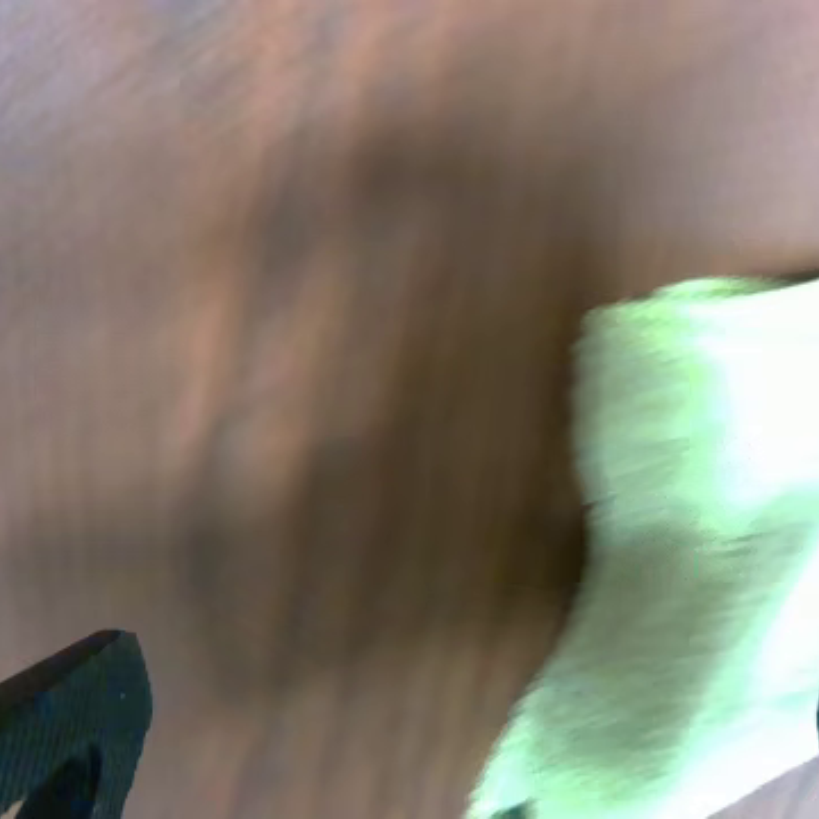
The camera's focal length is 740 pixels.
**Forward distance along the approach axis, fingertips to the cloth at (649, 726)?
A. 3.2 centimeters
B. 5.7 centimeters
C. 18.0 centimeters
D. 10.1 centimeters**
B

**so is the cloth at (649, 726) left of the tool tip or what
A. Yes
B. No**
B

